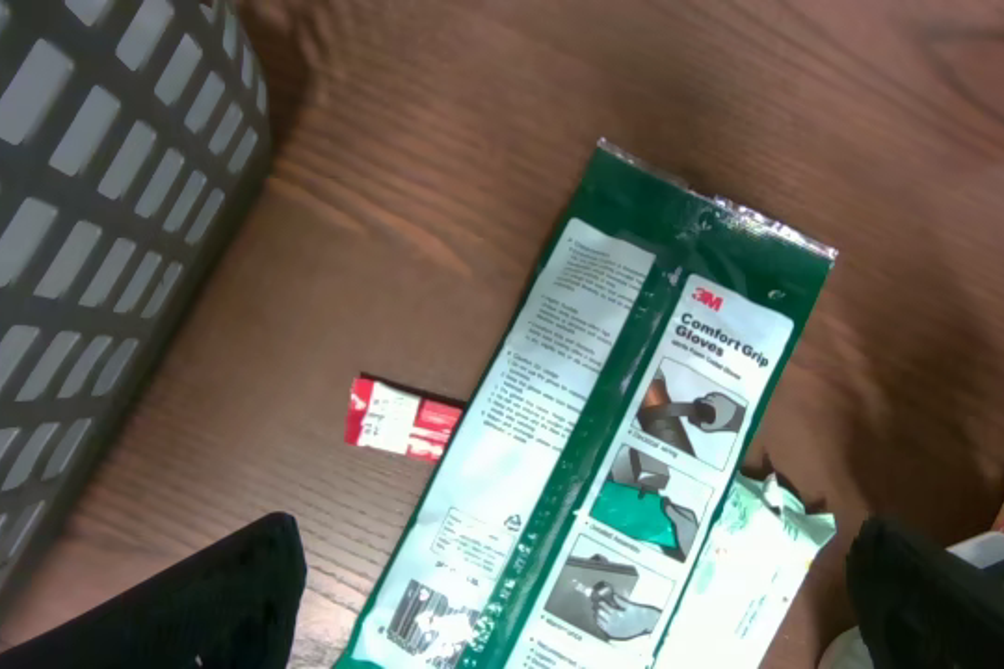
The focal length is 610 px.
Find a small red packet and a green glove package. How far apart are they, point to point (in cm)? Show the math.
Small red packet: pixel (404, 417), depth ≈ 30.4 cm
Green glove package: pixel (623, 446), depth ≈ 29.3 cm
Gap in the image plane ≈ 11.0 cm
Depth gap = 30.4 - 29.3 = 1.1 cm
Straight-line distance = sqrt(gap in the image plane^2 + depth gap^2) = sqrt(11.0^2 + 1.1^2) = 11.1 cm
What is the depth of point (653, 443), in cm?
29.3
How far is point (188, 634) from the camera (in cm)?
7.1
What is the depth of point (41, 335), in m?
0.190
